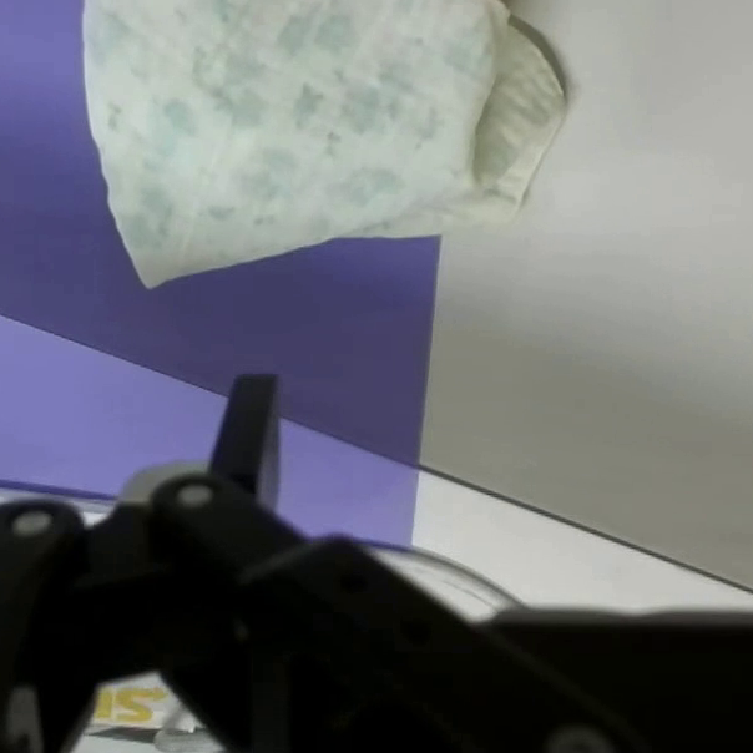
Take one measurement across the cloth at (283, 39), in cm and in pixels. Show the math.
Real span ≈ 14.6 cm
Edge pixels: (86, 76), (496, 0)
Apparent span = √((496 − 86)² + (76 − 0)²) = 417 px
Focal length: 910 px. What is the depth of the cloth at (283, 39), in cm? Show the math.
Distance = focal length × real span / apparent span = 910 × 14.6 / 417 = 31.9 cm
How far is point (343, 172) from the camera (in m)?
0.322
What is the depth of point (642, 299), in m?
0.398
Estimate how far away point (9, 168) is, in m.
0.381
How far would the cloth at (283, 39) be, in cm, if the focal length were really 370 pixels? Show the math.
Distance = focal length × real span / apparent span = 370 × 14.6 / 417 = 13.0 cm
